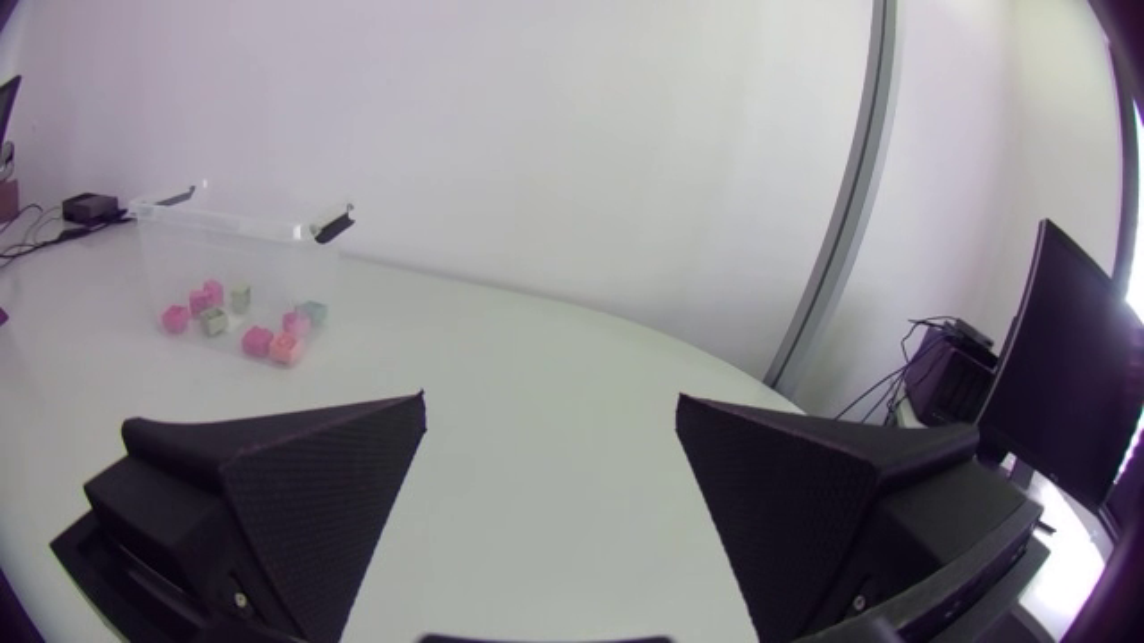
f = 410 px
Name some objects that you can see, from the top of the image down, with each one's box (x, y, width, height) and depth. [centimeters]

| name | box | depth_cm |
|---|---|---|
| green cube | [231, 284, 19, 30] | 33.9 |
| green cube | [200, 307, 29, 31] | 35.1 |
| pink cube | [282, 311, 29, 27] | 38.9 |
| pink cube | [241, 325, 32, 32] | 37.6 |
| pink cube | [270, 332, 34, 34] | 38.9 |

